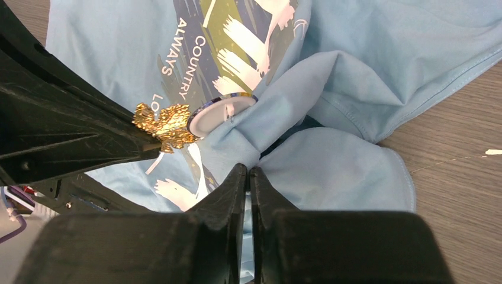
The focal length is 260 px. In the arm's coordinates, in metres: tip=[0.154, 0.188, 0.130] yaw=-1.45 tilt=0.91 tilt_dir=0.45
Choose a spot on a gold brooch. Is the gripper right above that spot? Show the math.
Gold brooch: at (166, 128)
Spot straight below the gripper: (294, 155)
Error right in the image ~ -0.053 m
Error up in the image ~ 0.025 m
Image right, in the arm's axes = (cos(yaw), sin(yaw)) = (cos(-1.45), sin(-1.45)) = (0.121, -0.993)
Image up, in the arm's axes = (-sin(yaw), cos(yaw)) = (0.993, 0.121)
Move = error right * image right + error up * image up = -0.053 * (0.121, -0.993) + 0.025 * (0.993, 0.121) = (0.018, 0.056) m
New position = tip + move = (0.154, 0.188) + (0.018, 0.056) = (0.172, 0.244) m
Length of the move = sqrt(0.018**2 + 0.056**2) = 0.059 m
Lined up (within 0.02 m)? 0.059 >= 0.02, so no
